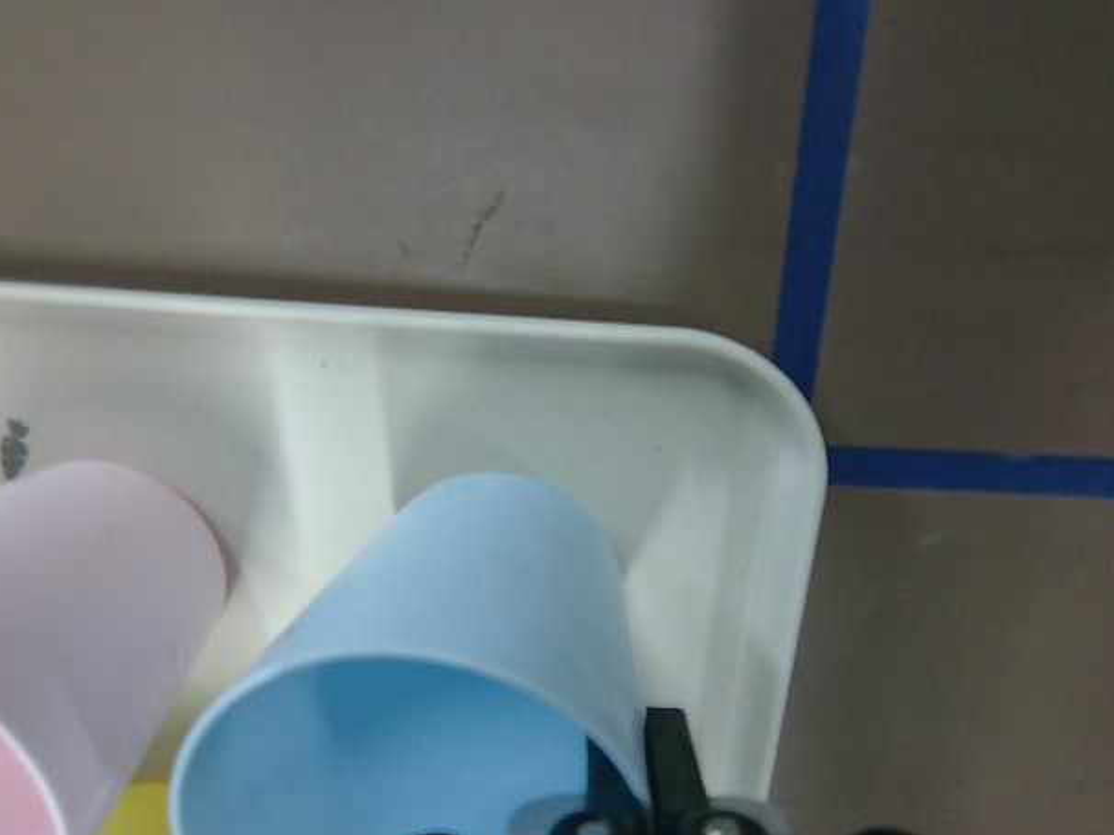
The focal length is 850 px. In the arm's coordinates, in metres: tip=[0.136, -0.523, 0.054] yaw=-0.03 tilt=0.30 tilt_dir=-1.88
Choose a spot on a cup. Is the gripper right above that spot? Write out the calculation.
Cup: at (105, 578)
Going straight down, the gripper lands at: (647, 594)
Gap right in the picture ~ -0.109 m
Gap up in the picture ~ 0.025 m
Picture right, in the arm's axes = (cos(yaw), sin(yaw)) = (cos(-0.03), sin(-0.03)) = (1.000, -0.030)
Picture up, in the arm's axes = (-sin(yaw), cos(yaw)) = (0.030, 1.000)
Move = gap right * picture right + gap up * picture up = -0.109 * (1.000, -0.030) + 0.025 * (0.030, 1.000) = (-0.108, 0.028) m
Goal = tip + move = (0.136, -0.523) + (-0.108, 0.028) = (0.028, -0.495) m
Distance to move = sqrt((-0.108)**2 + 0.028**2) = 0.112 m
Lined up (within 0.02 m)? 0.112 >= 0.02, so no
